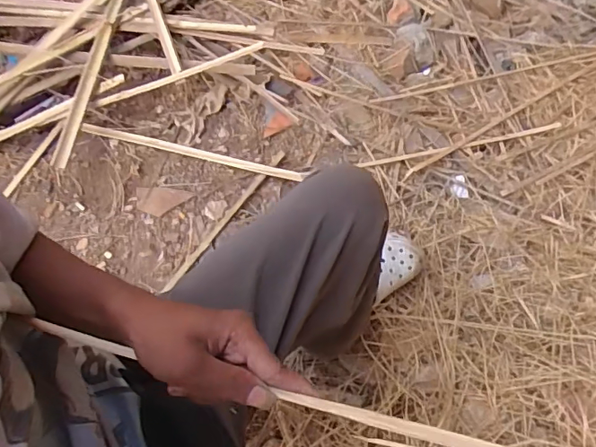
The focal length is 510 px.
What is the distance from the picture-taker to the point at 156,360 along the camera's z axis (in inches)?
13.96

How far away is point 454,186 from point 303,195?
617 millimetres

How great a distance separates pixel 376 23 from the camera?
122.2 centimetres

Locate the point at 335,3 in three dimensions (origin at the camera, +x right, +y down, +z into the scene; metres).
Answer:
(0.092, -0.545, 1.249)

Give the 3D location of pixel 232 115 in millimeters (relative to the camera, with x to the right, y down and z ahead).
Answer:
(-153, -251, 1172)

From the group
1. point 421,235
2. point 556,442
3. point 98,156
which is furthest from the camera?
point 98,156

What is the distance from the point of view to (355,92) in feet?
3.80

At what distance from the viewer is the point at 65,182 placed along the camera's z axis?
3.629ft

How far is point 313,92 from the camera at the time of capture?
45.11 inches

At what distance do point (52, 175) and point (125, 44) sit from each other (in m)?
0.34

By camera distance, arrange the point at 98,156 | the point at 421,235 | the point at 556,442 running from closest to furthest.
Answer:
1. the point at 556,442
2. the point at 421,235
3. the point at 98,156

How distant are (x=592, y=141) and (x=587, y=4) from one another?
0.44 m

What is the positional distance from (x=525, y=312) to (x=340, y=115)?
559mm

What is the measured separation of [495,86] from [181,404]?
97.0 cm

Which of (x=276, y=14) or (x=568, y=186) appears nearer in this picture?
(x=568, y=186)

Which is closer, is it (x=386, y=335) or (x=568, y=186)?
(x=386, y=335)

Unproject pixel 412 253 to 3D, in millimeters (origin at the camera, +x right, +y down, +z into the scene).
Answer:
(213, 56, 941)

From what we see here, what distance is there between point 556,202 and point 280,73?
0.65 m

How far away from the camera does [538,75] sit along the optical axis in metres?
1.16

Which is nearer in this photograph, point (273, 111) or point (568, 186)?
point (568, 186)

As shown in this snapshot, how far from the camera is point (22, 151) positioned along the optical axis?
112.3cm

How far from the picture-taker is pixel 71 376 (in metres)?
0.43

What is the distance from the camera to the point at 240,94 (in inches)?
46.00
